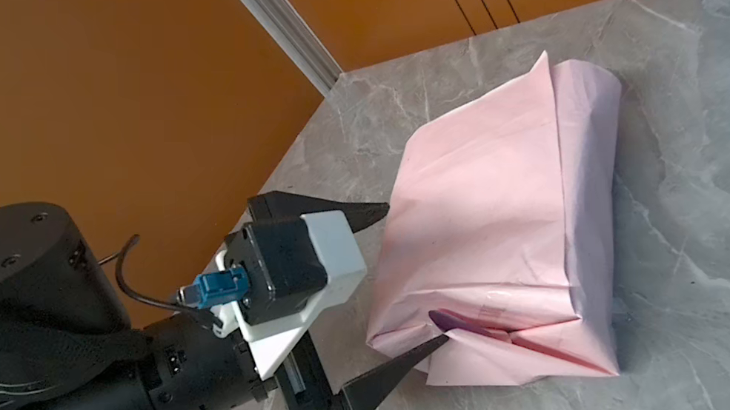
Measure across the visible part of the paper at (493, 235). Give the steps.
Actual size ≈ 20.3 cm
Edges: (492, 384), (494, 89)
Size in the image = √((494 − 492)² + (384 − 89)²) = 295 px
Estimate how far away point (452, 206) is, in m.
0.336
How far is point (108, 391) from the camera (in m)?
0.240
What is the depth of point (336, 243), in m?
0.210
